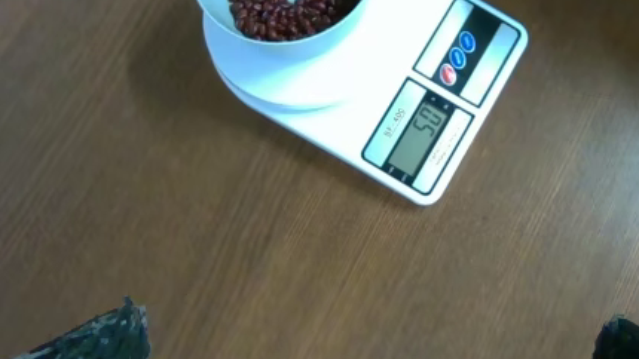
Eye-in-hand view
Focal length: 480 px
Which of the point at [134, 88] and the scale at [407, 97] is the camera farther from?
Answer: the point at [134, 88]
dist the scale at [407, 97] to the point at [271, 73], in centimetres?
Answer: approximately 9.6 cm
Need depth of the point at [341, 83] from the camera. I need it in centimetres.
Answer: approximately 33.1 cm
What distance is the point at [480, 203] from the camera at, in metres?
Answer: approximately 0.334 m
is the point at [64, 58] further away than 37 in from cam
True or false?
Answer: false
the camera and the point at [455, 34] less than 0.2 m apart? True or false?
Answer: false
